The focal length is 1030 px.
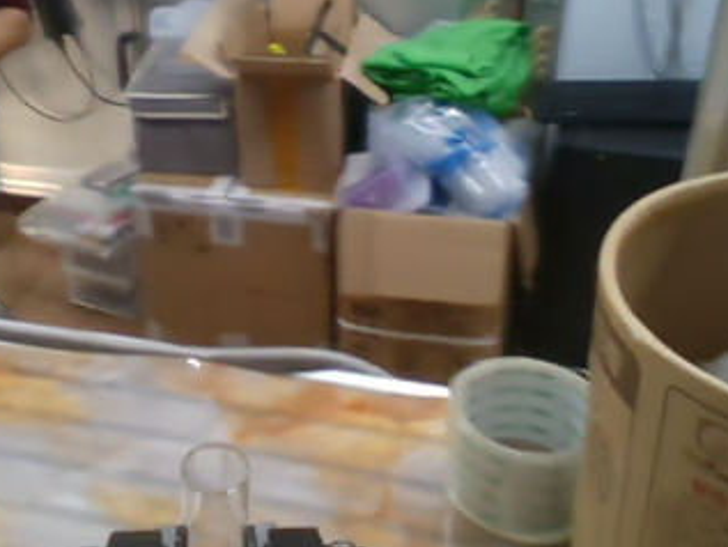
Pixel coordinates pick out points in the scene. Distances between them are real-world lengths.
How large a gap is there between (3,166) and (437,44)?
1.215 meters

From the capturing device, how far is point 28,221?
212.9cm

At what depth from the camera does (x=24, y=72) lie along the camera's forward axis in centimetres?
230.7

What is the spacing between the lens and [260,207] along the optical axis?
187.2cm

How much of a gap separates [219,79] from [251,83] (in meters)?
0.118

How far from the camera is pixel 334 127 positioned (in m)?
1.830

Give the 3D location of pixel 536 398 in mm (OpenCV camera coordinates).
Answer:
(108, 79, 680)

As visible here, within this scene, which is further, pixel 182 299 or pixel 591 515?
pixel 182 299

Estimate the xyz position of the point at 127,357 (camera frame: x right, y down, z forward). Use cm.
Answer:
(-17.7, 6.3, 76.6)

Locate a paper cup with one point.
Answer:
(517,449)

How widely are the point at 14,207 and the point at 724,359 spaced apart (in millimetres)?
2314

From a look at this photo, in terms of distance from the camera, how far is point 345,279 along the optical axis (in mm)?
1819

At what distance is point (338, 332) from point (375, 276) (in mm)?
179

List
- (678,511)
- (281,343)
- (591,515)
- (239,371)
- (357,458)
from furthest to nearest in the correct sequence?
(281,343) → (239,371) → (357,458) → (591,515) → (678,511)

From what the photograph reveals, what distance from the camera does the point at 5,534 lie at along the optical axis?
2.027ft

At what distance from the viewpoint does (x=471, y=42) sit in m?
1.833

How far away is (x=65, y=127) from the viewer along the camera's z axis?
2366mm
